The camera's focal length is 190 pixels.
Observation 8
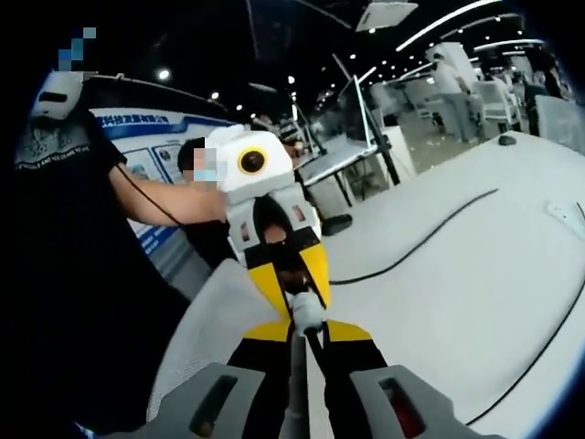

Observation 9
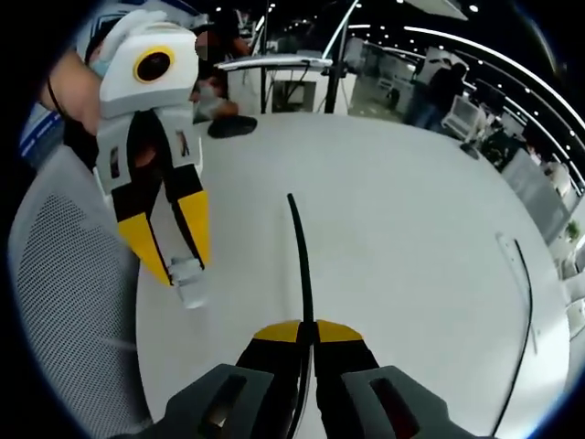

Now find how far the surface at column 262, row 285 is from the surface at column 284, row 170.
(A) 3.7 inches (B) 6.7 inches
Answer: (B) 6.7 inches
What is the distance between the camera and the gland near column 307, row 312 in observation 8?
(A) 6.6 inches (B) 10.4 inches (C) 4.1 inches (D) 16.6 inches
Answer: (C) 4.1 inches
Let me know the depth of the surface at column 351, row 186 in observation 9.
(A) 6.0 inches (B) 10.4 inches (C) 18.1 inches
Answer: (B) 10.4 inches
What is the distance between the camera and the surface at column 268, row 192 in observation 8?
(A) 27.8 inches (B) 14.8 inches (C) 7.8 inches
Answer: (C) 7.8 inches
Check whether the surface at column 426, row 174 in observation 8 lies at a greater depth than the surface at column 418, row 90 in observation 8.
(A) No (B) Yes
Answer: (A) No
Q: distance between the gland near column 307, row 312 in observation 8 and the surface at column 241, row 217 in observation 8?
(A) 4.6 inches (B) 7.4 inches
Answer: (A) 4.6 inches
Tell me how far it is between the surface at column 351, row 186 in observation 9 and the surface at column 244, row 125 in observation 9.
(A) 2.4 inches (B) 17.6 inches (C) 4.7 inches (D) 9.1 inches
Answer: (D) 9.1 inches
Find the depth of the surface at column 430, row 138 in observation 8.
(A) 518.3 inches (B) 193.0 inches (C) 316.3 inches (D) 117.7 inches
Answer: (D) 117.7 inches
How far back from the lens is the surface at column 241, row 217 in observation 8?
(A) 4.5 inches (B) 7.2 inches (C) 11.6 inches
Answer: (B) 7.2 inches
